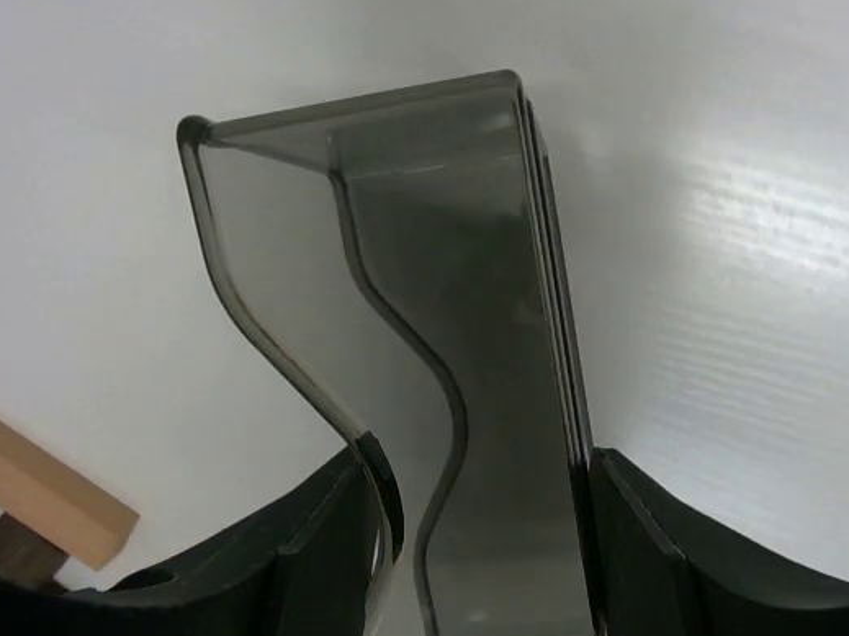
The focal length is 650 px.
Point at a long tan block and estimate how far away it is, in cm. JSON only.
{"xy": [4, 466], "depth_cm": 25.2}
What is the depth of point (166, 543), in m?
0.268
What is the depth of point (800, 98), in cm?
17.3
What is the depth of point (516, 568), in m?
0.210
